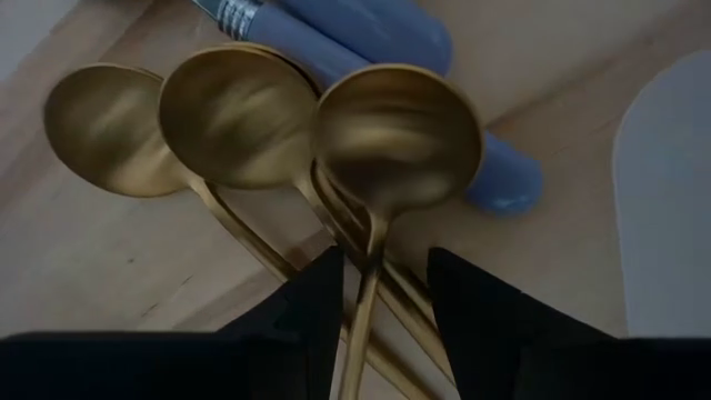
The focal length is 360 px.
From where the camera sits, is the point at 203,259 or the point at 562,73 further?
the point at 203,259

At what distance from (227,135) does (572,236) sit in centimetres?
9.9

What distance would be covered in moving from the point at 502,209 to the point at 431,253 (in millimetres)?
23

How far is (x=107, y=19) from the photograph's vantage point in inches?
3.74

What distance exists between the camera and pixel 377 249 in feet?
0.323

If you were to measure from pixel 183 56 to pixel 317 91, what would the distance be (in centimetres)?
3.9

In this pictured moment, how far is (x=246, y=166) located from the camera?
96 mm

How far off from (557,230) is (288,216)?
3.03 inches

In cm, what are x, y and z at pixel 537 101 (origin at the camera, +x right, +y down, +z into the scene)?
(4.6, -2.6, 9.2)

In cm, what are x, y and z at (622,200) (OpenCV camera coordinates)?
(7.2, -0.1, 9.7)

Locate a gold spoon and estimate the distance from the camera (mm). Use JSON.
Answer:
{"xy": [396, 140], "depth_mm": 83}

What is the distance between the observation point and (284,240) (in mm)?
107

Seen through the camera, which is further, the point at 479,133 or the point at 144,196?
the point at 144,196

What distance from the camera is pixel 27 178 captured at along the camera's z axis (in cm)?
11.2

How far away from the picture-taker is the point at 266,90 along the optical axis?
0.088 metres

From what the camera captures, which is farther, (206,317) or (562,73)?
(206,317)

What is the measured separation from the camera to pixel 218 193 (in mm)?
106

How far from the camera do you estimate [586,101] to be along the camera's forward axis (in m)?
0.091
